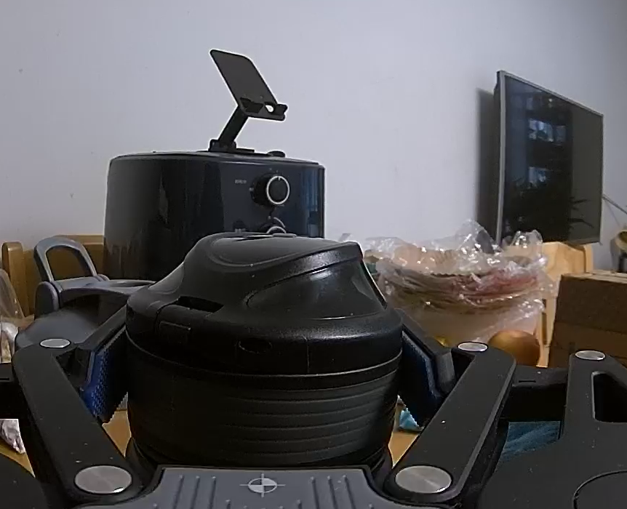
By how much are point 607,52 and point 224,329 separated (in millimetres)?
2959

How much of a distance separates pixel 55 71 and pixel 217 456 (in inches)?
35.87

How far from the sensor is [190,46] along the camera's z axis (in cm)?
98.6

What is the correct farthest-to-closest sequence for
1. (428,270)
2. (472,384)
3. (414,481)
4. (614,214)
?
(614,214)
(428,270)
(472,384)
(414,481)

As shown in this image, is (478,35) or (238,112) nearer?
(238,112)

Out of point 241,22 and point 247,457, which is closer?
point 247,457

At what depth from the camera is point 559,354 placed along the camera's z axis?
61.4 cm

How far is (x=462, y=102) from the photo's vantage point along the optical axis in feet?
5.127

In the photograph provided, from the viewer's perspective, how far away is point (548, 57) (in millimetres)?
1922

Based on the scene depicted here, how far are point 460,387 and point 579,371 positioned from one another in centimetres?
2.2

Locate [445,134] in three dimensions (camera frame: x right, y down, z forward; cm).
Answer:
(38.9, -34.3, 152.3)

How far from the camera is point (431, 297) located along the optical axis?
2.440 ft

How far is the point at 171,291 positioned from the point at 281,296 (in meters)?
0.024

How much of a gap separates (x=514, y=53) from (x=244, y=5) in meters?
1.125

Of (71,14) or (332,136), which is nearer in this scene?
(71,14)

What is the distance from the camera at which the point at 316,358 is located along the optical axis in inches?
3.88

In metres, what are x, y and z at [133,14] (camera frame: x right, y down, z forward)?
(-0.332, -0.445, 0.899)

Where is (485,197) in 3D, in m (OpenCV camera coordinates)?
(0.561, -0.176, 1.698)

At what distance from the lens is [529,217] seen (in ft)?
5.659

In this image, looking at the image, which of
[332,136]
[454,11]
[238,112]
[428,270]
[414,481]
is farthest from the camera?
[454,11]

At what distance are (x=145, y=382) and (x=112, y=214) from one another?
1.897 ft

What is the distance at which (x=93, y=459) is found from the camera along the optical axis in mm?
68

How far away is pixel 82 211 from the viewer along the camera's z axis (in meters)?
0.897
